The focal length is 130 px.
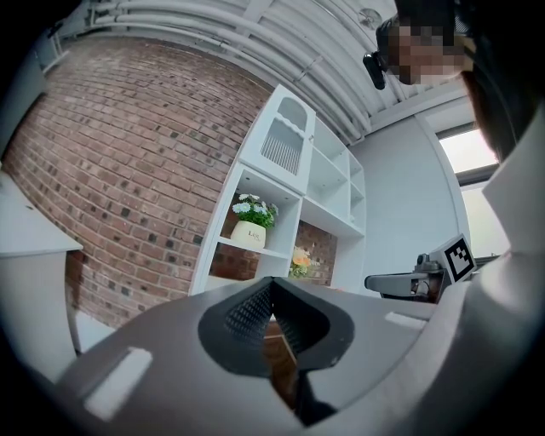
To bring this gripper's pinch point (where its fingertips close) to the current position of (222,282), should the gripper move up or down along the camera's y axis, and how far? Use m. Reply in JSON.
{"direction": "down", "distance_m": 0.252}

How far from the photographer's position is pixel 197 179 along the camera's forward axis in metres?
0.606

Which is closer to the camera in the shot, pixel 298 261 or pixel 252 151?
pixel 252 151

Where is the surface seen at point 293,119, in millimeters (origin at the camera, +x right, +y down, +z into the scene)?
(111, -499, 574)

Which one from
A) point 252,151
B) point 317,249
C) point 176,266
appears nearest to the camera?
point 252,151

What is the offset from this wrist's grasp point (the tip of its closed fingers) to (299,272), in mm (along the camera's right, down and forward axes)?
(111, 199, 419)

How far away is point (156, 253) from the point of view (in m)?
0.461

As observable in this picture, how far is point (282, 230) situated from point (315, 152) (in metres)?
0.479

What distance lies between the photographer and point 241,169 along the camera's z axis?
40.4 cm

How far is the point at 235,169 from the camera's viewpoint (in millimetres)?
394

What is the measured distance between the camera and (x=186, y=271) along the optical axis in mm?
523

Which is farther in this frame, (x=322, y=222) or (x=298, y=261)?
(x=322, y=222)

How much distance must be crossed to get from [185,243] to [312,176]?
882 mm

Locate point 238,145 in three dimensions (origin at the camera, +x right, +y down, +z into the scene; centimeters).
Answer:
(-21.8, -45.1, 75.1)

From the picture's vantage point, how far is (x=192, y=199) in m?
0.584

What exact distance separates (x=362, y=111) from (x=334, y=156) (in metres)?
1.193

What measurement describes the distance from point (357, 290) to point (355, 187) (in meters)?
0.757

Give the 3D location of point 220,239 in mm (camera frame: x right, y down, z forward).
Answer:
(-146, 69, 344)

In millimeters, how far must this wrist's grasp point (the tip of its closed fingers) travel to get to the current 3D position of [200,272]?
296

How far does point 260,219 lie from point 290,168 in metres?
0.245

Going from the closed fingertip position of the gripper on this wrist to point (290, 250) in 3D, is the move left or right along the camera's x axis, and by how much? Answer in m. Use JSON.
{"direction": "right", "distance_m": 0.062}

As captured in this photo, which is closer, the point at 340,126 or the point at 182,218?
the point at 182,218

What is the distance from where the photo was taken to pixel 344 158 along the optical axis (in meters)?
0.899

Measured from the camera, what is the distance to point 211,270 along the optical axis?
58.4 cm

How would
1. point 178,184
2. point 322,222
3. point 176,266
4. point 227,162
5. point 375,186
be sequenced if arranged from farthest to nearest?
point 375,186
point 322,222
point 227,162
point 178,184
point 176,266

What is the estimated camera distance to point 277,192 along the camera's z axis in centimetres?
51.2

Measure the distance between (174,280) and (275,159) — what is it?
2.321 ft
